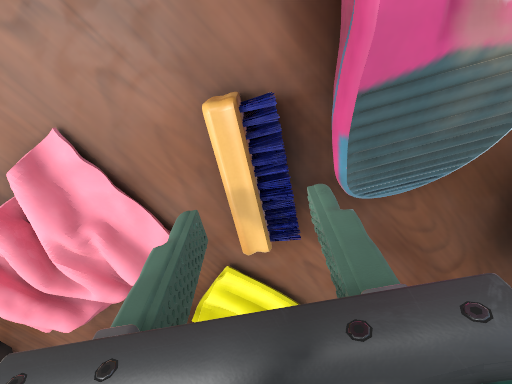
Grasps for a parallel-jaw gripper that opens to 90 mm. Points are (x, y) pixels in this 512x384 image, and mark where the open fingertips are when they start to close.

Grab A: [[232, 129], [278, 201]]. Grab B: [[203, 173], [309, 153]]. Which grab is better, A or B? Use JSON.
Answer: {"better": "B", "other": "too_narrow"}

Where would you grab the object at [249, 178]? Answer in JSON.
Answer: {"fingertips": [[213, 176], [300, 158]]}

